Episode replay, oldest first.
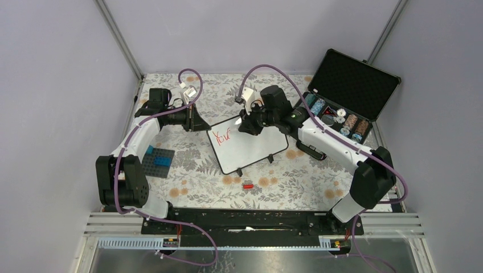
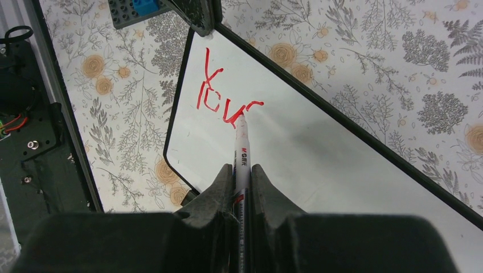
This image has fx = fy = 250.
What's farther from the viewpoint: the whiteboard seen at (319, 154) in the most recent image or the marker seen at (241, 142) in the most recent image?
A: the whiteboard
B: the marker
A
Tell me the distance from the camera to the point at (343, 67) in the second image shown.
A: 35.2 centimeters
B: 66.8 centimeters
A
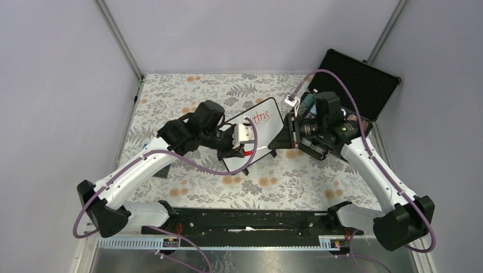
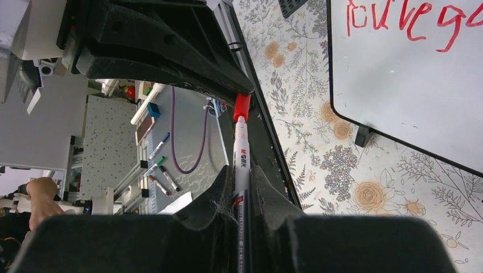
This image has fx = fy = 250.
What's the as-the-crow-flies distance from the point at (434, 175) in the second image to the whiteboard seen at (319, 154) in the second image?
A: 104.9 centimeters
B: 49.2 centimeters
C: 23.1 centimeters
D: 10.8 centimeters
C
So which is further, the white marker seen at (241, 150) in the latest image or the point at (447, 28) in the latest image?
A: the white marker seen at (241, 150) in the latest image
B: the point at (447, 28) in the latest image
B
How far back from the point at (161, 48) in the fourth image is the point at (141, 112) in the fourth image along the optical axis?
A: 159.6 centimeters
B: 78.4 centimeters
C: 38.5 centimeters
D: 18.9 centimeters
B
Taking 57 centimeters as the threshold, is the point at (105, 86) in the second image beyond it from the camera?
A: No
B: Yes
A
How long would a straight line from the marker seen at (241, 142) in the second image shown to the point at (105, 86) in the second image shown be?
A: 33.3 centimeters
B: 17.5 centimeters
A
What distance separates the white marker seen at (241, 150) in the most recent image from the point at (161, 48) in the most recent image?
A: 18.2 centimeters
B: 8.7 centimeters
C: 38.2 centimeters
B
